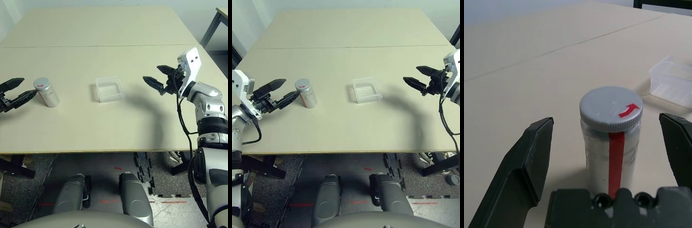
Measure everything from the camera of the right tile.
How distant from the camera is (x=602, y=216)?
0.05 meters

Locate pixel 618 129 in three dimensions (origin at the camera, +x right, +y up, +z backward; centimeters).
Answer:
(2.7, -1.0, -12.2)

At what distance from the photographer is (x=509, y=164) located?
0.264ft

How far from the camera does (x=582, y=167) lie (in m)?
0.22

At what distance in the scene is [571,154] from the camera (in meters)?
0.24

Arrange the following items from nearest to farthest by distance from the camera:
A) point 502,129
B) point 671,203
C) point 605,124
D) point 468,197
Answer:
1. point 671,203
2. point 605,124
3. point 468,197
4. point 502,129

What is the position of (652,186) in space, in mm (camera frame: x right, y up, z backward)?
(83, -80, -198)

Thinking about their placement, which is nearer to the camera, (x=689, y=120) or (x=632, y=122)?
(x=632, y=122)

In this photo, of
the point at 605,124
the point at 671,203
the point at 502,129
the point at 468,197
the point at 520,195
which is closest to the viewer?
the point at 671,203

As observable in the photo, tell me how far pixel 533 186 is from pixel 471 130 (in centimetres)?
24.8

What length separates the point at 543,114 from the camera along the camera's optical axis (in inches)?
12.15

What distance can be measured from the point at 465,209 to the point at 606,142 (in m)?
0.17

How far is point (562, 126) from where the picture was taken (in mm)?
284

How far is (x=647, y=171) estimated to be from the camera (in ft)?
0.70

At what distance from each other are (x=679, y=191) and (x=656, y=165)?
0.18m

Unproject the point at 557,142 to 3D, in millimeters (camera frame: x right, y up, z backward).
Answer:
(-27, -39, -260)

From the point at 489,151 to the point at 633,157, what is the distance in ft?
0.63

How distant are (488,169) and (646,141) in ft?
0.67

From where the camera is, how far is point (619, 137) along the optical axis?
0.418 feet

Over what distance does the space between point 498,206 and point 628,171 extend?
0.12 meters

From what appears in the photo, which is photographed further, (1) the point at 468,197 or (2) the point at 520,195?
(1) the point at 468,197

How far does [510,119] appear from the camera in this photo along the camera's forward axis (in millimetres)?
305

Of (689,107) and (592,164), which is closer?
(592,164)
